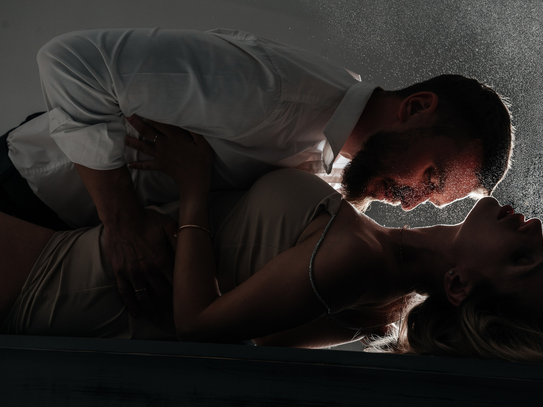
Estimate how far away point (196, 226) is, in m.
1.496
